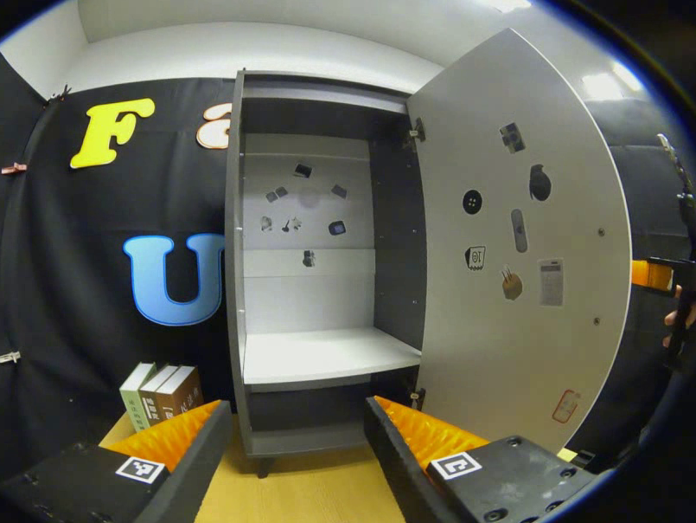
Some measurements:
Work out how far the grey cabinet at (235, 245) is from the camera's viewpoint. The depth is 0.391 meters.
Which is at less depth: point (72, 242) or point (222, 151)? That would be point (72, 242).
Point (143, 145) from the grey cabinet at (235, 245), distance? Straight line: 0.699 meters.
